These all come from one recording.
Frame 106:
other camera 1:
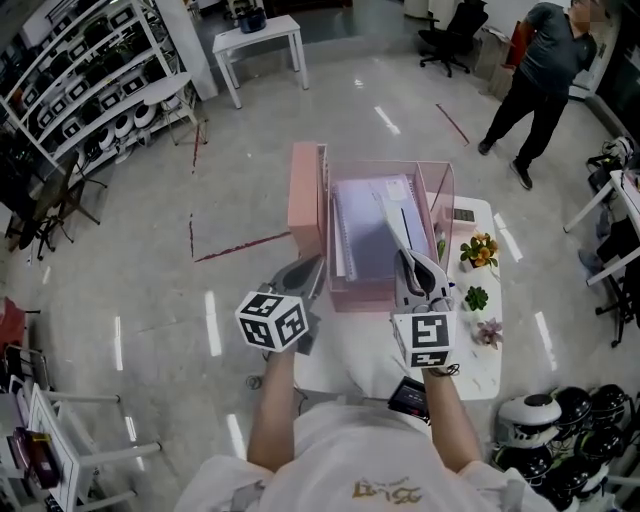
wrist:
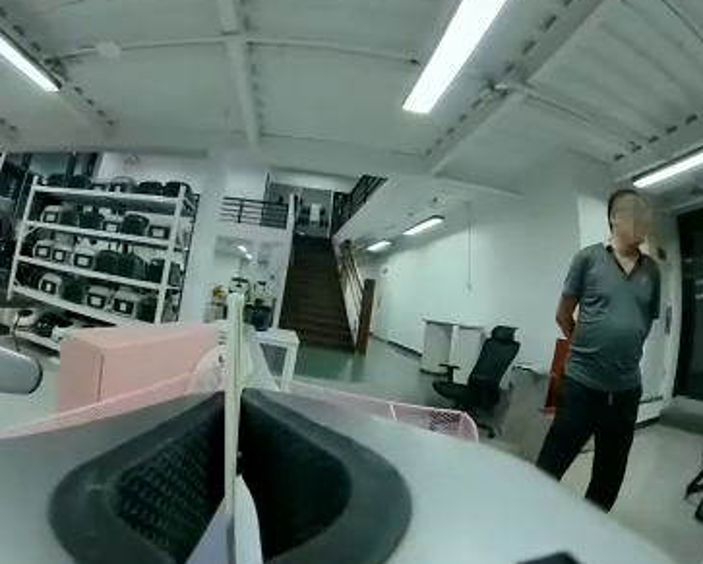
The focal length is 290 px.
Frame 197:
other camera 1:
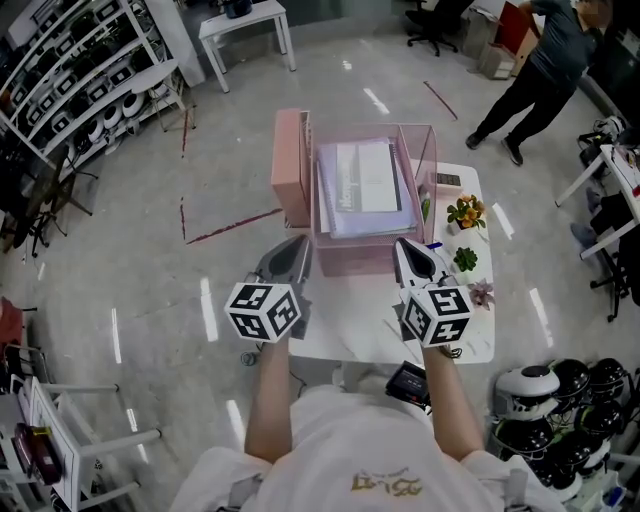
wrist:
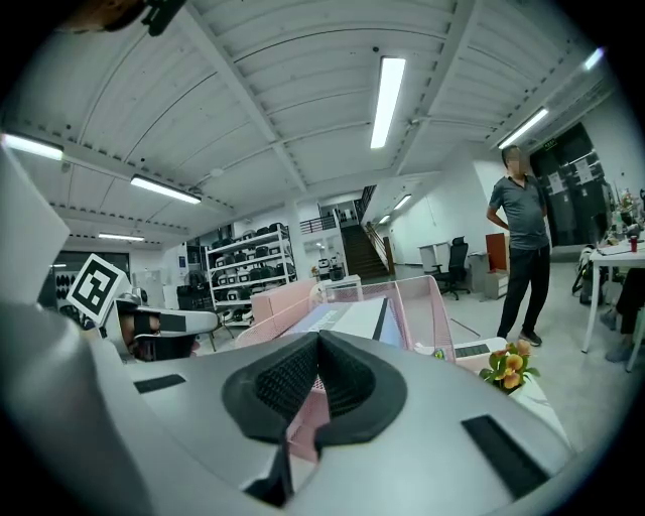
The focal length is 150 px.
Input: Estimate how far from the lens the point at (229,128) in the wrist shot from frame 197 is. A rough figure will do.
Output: About 1.3 m
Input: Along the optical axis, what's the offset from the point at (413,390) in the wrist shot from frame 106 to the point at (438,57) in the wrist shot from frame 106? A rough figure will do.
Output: About -2.2 m
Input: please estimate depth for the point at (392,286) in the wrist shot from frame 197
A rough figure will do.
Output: About 0.4 m
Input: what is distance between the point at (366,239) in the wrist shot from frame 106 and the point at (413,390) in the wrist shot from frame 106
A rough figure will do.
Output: About 2.8 m
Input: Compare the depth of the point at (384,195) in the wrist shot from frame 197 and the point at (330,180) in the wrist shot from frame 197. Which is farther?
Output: The point at (384,195) in the wrist shot from frame 197
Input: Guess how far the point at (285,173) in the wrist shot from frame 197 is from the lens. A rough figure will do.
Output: About 2.6 m
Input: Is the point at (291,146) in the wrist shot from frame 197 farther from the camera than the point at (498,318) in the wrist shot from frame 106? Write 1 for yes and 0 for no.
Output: 0
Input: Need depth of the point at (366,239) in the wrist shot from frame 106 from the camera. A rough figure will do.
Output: About 5.4 m
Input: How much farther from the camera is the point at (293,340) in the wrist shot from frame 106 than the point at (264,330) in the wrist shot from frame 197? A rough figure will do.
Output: 2.2 m
